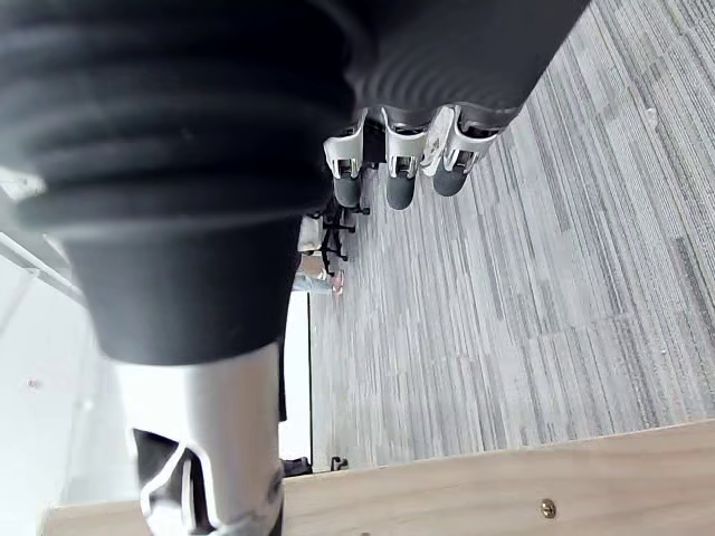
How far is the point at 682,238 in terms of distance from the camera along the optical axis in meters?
0.632

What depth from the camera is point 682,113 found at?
0.643 meters

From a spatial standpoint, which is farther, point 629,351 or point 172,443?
point 629,351

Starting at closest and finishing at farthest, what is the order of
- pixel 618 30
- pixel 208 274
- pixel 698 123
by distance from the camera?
pixel 208 274
pixel 698 123
pixel 618 30

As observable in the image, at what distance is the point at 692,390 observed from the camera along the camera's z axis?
601 mm

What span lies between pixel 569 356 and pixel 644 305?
204 mm

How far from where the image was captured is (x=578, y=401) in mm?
792

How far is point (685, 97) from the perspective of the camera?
636 mm

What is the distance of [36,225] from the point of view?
48 mm

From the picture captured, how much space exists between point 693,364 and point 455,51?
0.837 meters

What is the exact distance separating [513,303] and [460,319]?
227mm

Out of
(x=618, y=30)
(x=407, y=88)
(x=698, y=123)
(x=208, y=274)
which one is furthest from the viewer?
(x=618, y=30)

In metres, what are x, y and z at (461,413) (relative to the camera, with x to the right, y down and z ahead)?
(0.380, 0.459, 1.136)

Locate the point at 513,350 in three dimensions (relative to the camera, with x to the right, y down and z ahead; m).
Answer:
(0.474, 0.207, 0.973)

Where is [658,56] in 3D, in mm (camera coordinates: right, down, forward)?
(645, -464, 682)

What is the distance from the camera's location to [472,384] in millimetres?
1103

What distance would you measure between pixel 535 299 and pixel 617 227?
263mm

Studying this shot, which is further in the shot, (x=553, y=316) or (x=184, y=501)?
(x=553, y=316)

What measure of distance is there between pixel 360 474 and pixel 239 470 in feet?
0.463

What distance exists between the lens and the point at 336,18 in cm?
4.9

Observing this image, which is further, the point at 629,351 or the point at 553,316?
the point at 553,316

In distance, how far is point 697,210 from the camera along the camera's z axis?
2.005 feet

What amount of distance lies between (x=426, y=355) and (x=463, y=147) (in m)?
1.297
